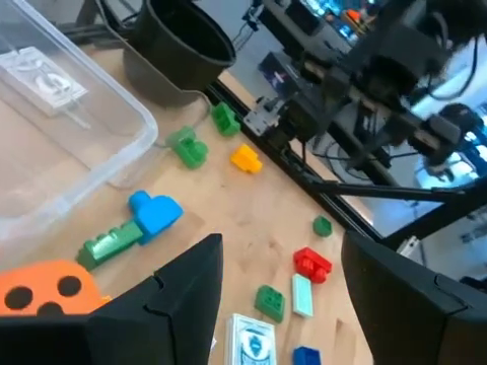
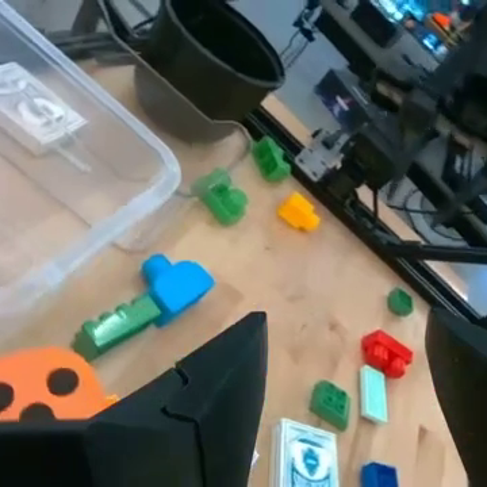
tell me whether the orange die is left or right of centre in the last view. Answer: Left.
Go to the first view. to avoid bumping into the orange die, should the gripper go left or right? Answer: Right.
